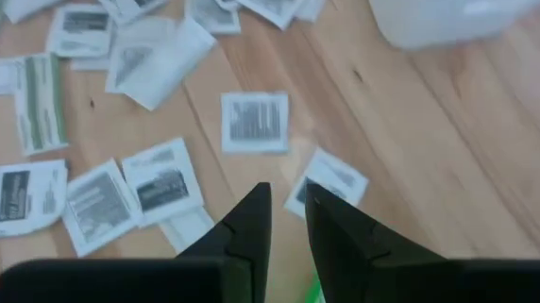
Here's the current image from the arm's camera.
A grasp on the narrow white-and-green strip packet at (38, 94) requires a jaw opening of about 1.4 inches.
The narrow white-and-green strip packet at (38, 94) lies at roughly 9.8 inches from the camera.
